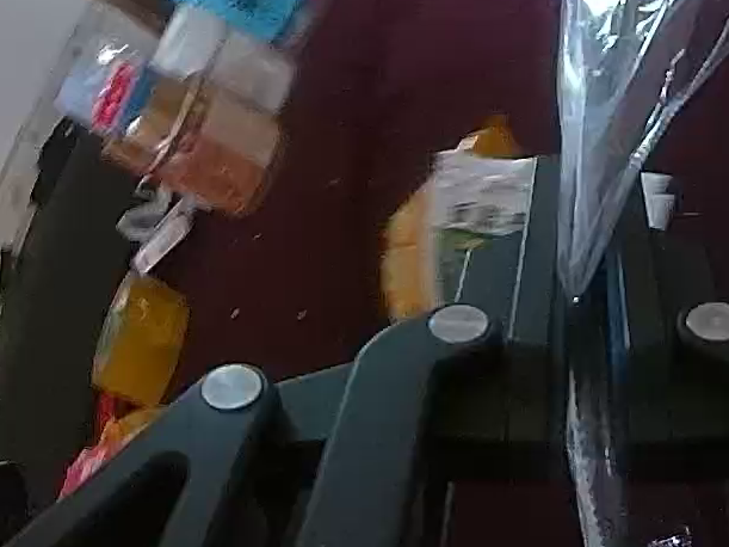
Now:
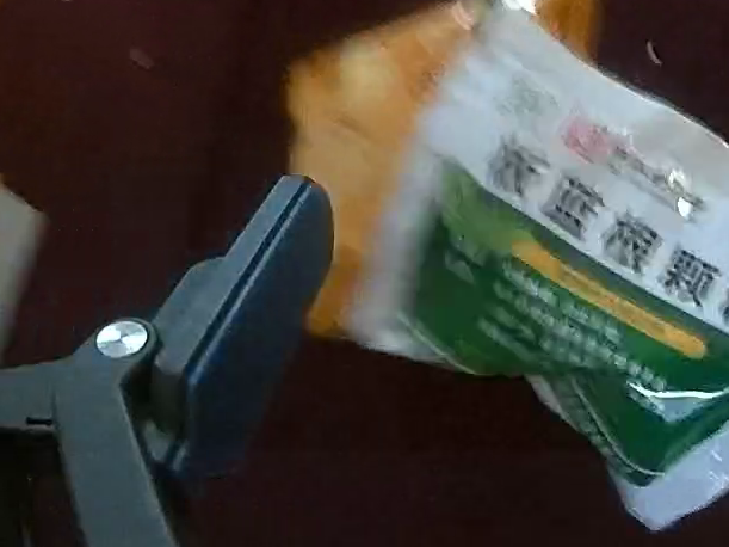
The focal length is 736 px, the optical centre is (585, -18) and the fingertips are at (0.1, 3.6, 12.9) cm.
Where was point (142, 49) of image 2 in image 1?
[301, 309]
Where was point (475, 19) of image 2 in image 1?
[435, 164]
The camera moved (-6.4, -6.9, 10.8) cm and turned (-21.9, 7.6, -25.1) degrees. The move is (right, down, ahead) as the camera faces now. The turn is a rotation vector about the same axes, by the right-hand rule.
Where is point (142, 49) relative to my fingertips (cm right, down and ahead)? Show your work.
In image 1: (301, 309)
Lens distortion: too large to triangulate
Depth ≈ 22.8 cm
Right of the camera ≈ -15.8 cm
Down from the camera ≈ 2.4 cm
Offset = (right, down, depth) - fingertips = (-15.8, 2.4, 22.8) - (0.1, 3.6, 12.9) = (-15.9, -1.2, 9.9) cm
Between the fingers? no
